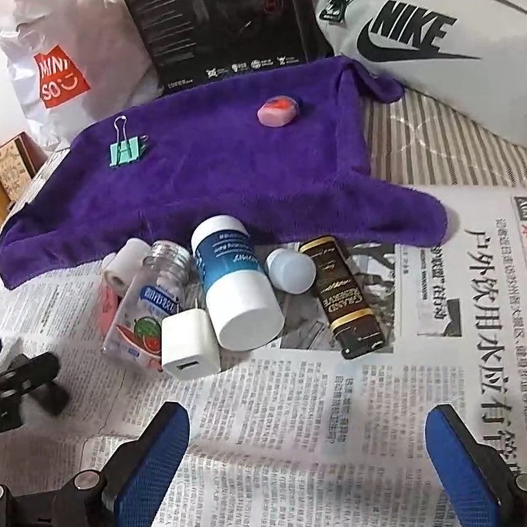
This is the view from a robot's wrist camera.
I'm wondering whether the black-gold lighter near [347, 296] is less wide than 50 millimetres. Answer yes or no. yes
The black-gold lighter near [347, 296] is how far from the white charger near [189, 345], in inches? approx. 3.4 inches
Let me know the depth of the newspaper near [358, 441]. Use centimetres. approx. 15.5 centimetres
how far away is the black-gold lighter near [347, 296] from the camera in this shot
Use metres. approx. 0.188 metres
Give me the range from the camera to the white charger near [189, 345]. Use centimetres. approx. 17.5 centimetres
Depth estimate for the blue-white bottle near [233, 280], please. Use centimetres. approx. 17.7 centimetres
